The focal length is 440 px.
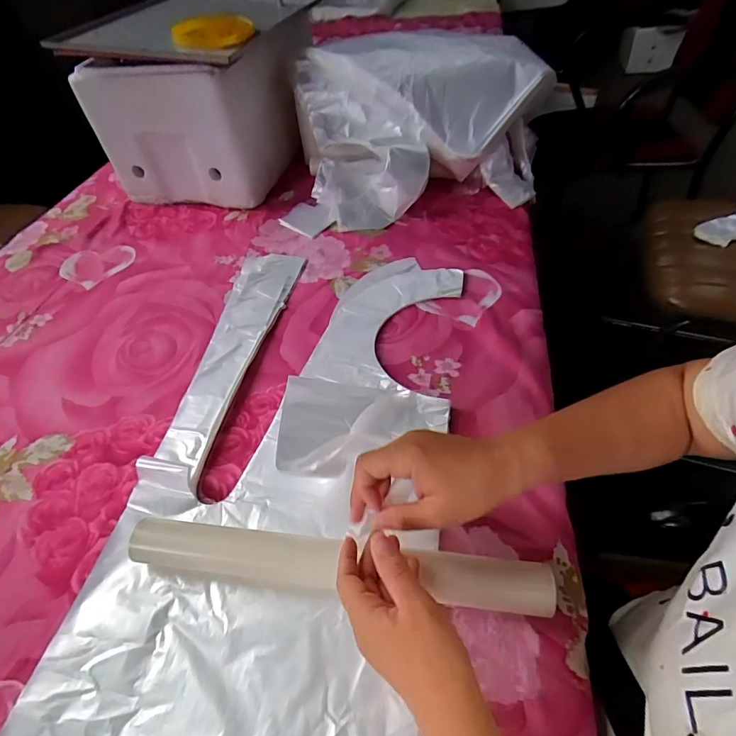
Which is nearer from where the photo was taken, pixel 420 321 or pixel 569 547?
pixel 569 547

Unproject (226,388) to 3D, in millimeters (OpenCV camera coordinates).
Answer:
(-174, 26, 540)

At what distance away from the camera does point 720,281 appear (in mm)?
867

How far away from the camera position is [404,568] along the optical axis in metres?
0.281

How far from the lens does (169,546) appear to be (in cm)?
39.1

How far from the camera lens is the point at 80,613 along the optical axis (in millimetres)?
381

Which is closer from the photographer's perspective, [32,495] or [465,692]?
[465,692]

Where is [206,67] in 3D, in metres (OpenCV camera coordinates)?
(-0.237, -0.443, 0.640)

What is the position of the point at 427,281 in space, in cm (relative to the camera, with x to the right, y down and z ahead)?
(8.6, -12.7, 64.8)

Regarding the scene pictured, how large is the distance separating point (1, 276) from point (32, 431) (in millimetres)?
373

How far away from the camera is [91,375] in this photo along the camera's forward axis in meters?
0.574

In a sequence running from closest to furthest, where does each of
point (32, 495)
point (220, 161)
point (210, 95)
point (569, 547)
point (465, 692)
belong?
point (465, 692), point (569, 547), point (32, 495), point (210, 95), point (220, 161)

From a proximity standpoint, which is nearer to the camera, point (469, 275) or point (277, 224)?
point (469, 275)

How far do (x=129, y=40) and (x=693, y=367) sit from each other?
3.025 feet

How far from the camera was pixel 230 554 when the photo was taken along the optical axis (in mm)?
381

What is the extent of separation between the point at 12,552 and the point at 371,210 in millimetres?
655

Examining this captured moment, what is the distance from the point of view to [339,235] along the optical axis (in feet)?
2.448

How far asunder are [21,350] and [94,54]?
456 mm

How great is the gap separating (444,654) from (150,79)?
82.5cm

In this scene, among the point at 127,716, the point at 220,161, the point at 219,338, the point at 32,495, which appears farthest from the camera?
the point at 220,161

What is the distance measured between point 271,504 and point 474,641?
0.215 meters

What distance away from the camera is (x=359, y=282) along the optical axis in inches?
26.07

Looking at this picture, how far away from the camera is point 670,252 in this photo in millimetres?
954
